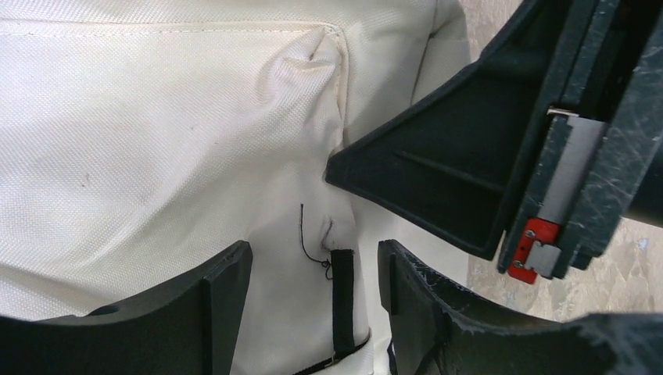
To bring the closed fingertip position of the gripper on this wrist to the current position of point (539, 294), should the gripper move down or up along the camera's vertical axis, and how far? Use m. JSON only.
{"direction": "down", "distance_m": 0.049}

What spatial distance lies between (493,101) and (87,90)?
0.509 feet

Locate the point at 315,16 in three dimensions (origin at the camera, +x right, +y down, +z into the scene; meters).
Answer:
(-0.010, -0.083, 0.159)

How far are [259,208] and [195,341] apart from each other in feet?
0.259

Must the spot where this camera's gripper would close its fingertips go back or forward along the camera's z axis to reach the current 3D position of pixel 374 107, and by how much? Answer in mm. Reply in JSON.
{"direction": "forward", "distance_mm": 23}

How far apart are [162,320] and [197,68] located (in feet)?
0.373

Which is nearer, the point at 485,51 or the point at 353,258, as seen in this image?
the point at 485,51

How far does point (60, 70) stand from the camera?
0.438 feet

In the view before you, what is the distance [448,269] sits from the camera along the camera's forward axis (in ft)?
0.682

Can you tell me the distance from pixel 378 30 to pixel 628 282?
255 mm

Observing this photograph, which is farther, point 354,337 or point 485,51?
point 354,337

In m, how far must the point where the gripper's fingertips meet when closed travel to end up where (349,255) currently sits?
0.032

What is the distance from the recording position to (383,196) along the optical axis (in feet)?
0.468

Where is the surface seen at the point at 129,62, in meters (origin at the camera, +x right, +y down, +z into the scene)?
(-0.087, -0.054, 0.140)

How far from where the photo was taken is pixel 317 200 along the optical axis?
16.6 centimetres

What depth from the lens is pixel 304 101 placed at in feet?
0.502

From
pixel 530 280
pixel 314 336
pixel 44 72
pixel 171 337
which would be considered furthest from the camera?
pixel 314 336

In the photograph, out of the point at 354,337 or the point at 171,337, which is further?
the point at 354,337

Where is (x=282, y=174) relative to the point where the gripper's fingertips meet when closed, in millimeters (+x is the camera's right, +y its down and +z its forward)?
(-18, -33, 12)

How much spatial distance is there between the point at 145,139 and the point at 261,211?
58mm

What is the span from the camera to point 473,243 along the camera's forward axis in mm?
119

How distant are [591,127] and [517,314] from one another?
52 mm

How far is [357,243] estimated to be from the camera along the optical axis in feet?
0.588

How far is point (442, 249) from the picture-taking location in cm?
20.2

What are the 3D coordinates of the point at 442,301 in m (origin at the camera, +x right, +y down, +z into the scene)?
(0.026, 0.027, 0.081)

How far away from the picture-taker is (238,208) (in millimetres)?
156

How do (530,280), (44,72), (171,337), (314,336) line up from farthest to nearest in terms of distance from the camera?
(314,336) → (44,72) → (530,280) → (171,337)
